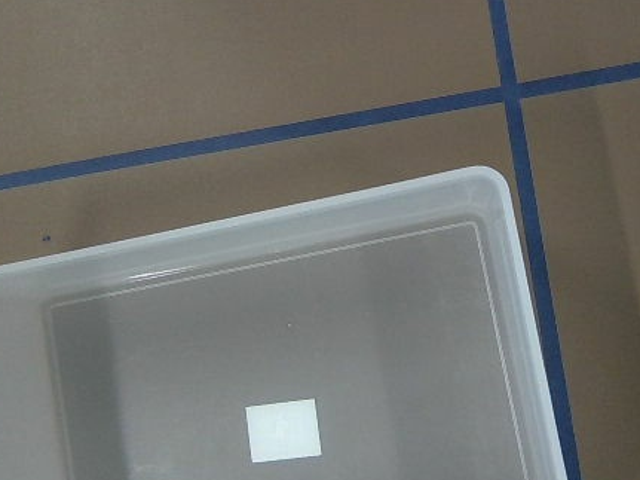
Teleop here, how wide is the small white label so I can set the jaws? Give it in centimeters.
Close to 5 cm.
How far does the small white label lie from the point of view of this shot? Give it in centimeters.
Maybe 44 cm.
